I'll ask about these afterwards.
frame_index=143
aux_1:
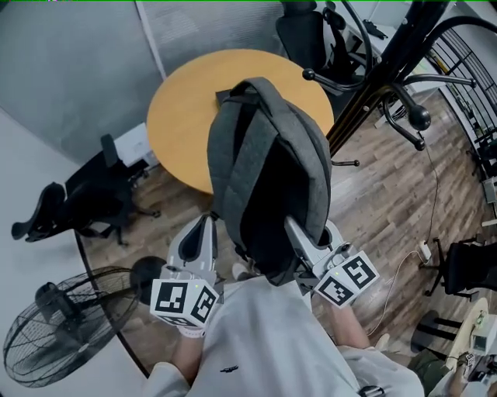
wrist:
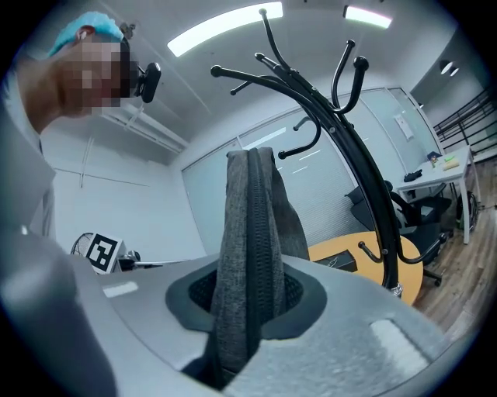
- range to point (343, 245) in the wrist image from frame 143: 0.73 m
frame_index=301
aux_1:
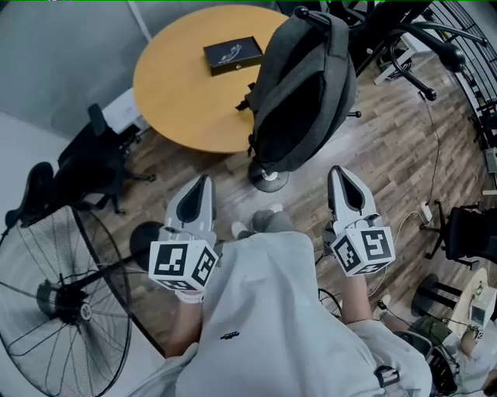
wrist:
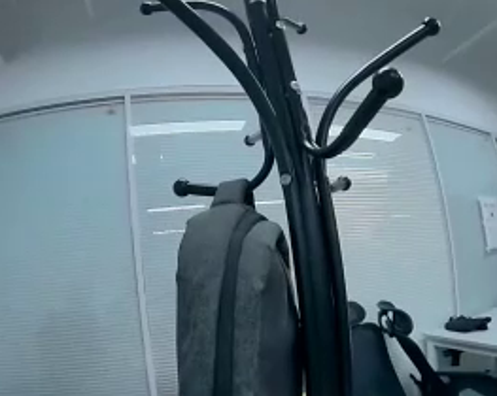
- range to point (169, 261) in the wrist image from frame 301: 1.36 m
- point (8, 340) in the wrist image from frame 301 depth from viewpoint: 1.01 m
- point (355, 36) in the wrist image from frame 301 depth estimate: 2.24 m
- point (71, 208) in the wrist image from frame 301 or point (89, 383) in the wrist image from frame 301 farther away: point (71, 208) in the wrist image from frame 301
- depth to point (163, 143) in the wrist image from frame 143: 1.44 m
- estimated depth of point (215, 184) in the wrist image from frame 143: 1.58 m
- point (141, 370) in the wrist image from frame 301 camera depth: 1.15 m
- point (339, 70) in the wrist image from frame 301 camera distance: 2.07 m
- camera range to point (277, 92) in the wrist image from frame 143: 1.47 m
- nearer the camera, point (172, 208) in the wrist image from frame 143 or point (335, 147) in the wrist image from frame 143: point (335, 147) in the wrist image from frame 143
